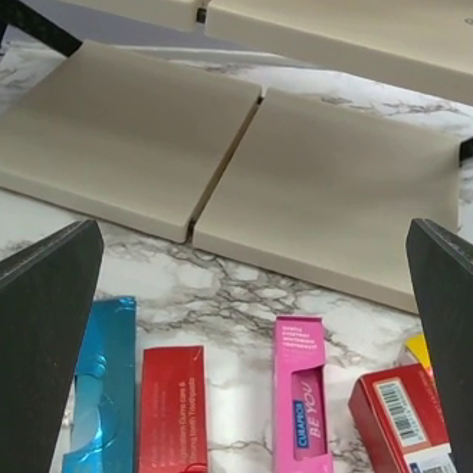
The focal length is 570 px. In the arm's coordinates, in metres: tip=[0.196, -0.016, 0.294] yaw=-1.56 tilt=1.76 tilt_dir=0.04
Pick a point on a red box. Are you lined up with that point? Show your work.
Red box: pixel (171, 420)
Spot straight below the gripper: below the image
Offset right in the image ≈ -0.026 m
Offset up in the image ≈ 0.060 m
Image right, in the arm's axes = (cos(yaw), sin(yaw)) = (cos(-1.56), sin(-1.56)) = (0.011, -1.000)
Image up, in the arm's axes = (-sin(yaw), cos(yaw)) = (1.000, 0.011)
Move = offset right × image right + offset up × image up = -0.026 × (0.011, -1.000) + 0.060 × (1.000, 0.011) = (0.060, 0.027) m
New position = tip + move = (0.196, -0.016) + (0.060, 0.027) = (0.256, 0.011) m
Distance to move = √(0.060² + 0.027²) = 0.066 m
Lined up (within 0.02 m)? 0.066 ≥ 0.02, so no
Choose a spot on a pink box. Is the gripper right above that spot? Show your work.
Pink box: pixel (302, 404)
Spot straight below the gripper: below the image
Offset right in the image ≈ 0.058 m
Offset up in the image ≈ 0.086 m
Image right, in the arm's axes = (cos(yaw), sin(yaw)) = (cos(-1.56), sin(-1.56)) = (0.011, -1.000)
Image up, in the arm's axes = (-sin(yaw), cos(yaw)) = (1.000, 0.011)
Move = offset right × image right + offset up × image up = 0.058 × (0.011, -1.000) + 0.086 × (1.000, 0.011) = (0.087, -0.057) m
New position = tip + move = (0.196, -0.016) + (0.087, -0.057) = (0.283, -0.073) m
Distance to move = √(0.087² + (-0.057)²) = 0.104 m
Lined up (within 0.02 m)? 0.104 ≥ 0.02, so no
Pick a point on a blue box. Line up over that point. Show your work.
Blue box: pixel (102, 398)
Spot straight below the gripper: below the image
Offset right in the image ≈ -0.070 m
Offset up in the image ≈ 0.071 m
Image right, in the arm's axes = (cos(yaw), sin(yaw)) = (cos(-1.56), sin(-1.56)) = (0.011, -1.000)
Image up, in the arm's axes = (-sin(yaw), cos(yaw)) = (1.000, 0.011)
Move = offset right × image right + offset up × image up = -0.070 × (0.011, -1.000) + 0.071 × (1.000, 0.011) = (0.070, 0.071) m
New position = tip + move = (0.196, -0.016) + (0.070, 0.071) = (0.266, 0.055) m
Distance to move = √(0.070² + 0.071²) = 0.100 m
Lined up to begin with (within 0.02 m)? 0.100 ≥ 0.02, so no
